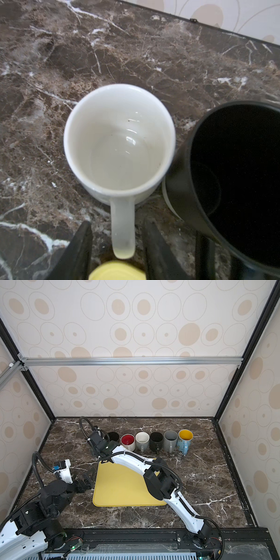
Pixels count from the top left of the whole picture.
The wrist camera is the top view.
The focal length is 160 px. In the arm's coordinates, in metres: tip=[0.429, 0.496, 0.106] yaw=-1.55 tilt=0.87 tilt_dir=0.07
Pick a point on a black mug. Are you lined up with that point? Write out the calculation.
Black mug: at (257, 184)
Spot straight below the gripper: (116, 225)
Gap right in the picture ≈ 0.123 m
Gap up in the picture ≈ 0.027 m
Picture right, in the arm's axes = (cos(yaw), sin(yaw)) = (cos(-1.55), sin(-1.55)) = (0.021, -1.000)
Picture up, in the arm's axes = (-sin(yaw), cos(yaw)) = (1.000, 0.021)
Move = gap right * picture right + gap up * picture up = 0.123 * (0.021, -1.000) + 0.027 * (1.000, 0.021) = (0.030, -0.122) m
Target = tip + move = (0.429, 0.496) + (0.030, -0.122) = (0.459, 0.374) m
Length of the move = sqrt(0.030^2 + (-0.122)^2) = 0.126 m
Lined up (within 0.02 m)? 0.126 >= 0.02, so no
